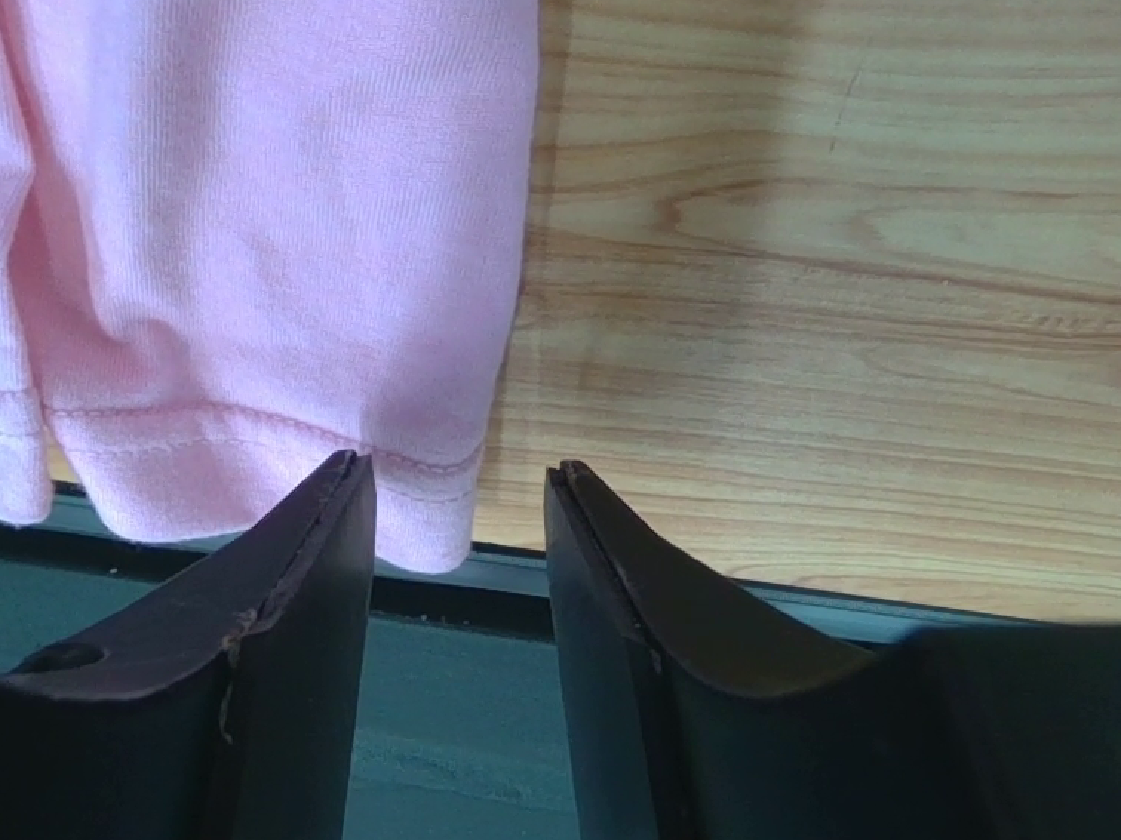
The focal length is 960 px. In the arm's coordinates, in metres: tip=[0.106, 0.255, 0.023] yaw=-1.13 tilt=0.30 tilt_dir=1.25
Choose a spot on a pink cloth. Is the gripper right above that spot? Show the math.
Pink cloth: at (27, 128)
Spot straight below the gripper: (461, 462)
Offset right in the image: about -0.062 m
Offset up in the image: about 0.051 m
Image right, in the arm's axes = (cos(yaw), sin(yaw)) = (cos(-1.13), sin(-1.13)) = (0.427, -0.904)
Image up, in the arm's axes = (-sin(yaw), cos(yaw)) = (0.904, 0.427)
Move = offset right * image right + offset up * image up = -0.062 * (0.427, -0.904) + 0.051 * (0.904, 0.427) = (0.020, 0.078) m
Target = tip + move = (0.106, 0.255) + (0.020, 0.078) = (0.126, 0.333) m
Distance to move = sqrt(0.020^2 + 0.078^2) = 0.081 m
Lined up (within 0.02 m)? 0.081 >= 0.02, so no
